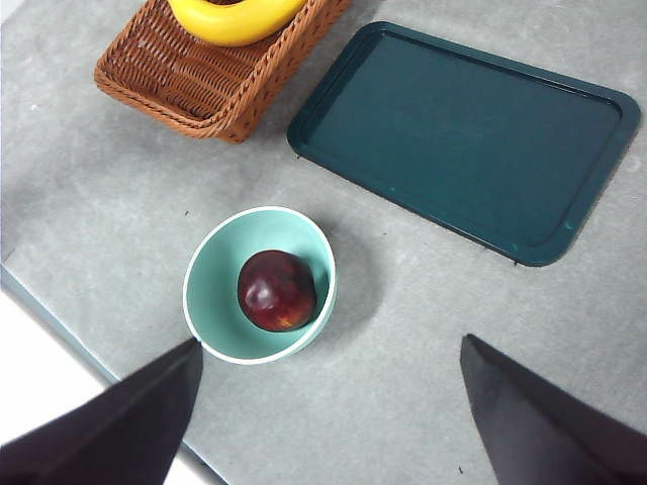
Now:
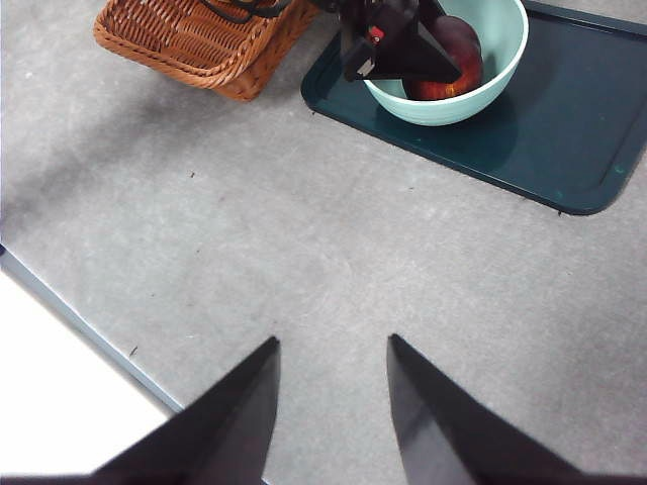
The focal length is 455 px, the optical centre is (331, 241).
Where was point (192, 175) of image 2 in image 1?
[186, 213]
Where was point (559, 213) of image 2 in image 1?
[515, 263]
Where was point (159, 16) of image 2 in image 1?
[156, 58]
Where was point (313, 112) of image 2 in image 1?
[298, 156]
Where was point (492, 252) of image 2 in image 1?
[454, 297]
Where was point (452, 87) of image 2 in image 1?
moved
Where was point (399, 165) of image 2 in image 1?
[375, 211]
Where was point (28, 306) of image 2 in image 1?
[36, 334]
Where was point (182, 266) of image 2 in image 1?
[176, 300]
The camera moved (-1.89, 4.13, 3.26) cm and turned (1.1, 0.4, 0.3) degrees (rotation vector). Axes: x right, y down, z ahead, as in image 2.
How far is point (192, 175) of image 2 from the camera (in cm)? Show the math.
Same point in image 1: (186, 213)
Lens distortion: small
Corrected for the turn = (186, 213) rotated by (-1.1, -0.4, -0.3) degrees = (183, 222)
Shift in y = 222 - 175 = 47 px
Pixels from centre = 222 - 241 = -19 px
Depth = (focal length * move down - pixels from centre * move ahead) / shift = (455 * 4.13 - (-19) * 3.26) / 47 = (1879.15 - (-61.94)) / 47 = 1941.09 / 47 = 41.3 cm
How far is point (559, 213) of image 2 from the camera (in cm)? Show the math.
Same point in image 1: (515, 263)
Lens distortion: small
Corrected for the turn = (515, 263) rotated by (-1.1, -0.4, -0.3) degrees = (512, 271)
Shift in y = 271 - 213 = 58 px
Pixels from centre = 271 - 241 = 30 px
Depth = (focal length * move down - pixels from centre * move ahead) / shift = (455 * 4.13 - 30 * 3.26) / 58 = (1879.15 - 97.8) / 58 = 1781.35 / 58 = 30.7 cm
